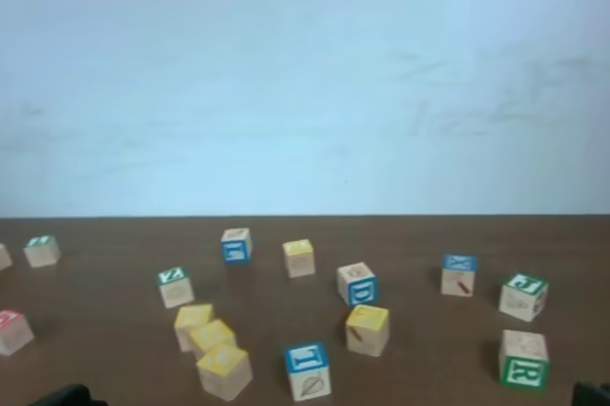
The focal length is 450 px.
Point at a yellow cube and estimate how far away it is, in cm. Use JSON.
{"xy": [369, 318], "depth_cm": 39.3}
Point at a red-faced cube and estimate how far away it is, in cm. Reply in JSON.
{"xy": [6, 333], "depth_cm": 43.4}
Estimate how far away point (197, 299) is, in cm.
49.6
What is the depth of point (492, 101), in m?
0.548
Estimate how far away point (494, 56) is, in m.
0.523
